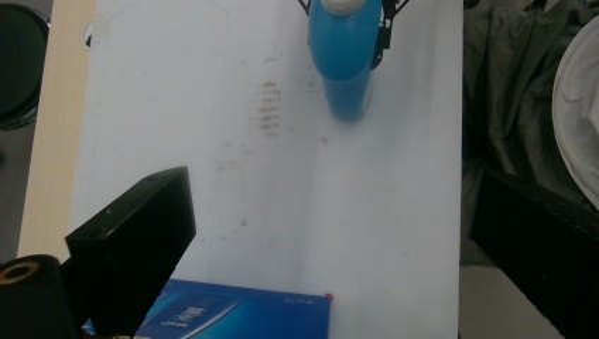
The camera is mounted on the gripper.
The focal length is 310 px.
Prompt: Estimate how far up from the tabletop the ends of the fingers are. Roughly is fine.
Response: 265 mm

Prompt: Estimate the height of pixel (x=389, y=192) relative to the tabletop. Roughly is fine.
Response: 0 mm

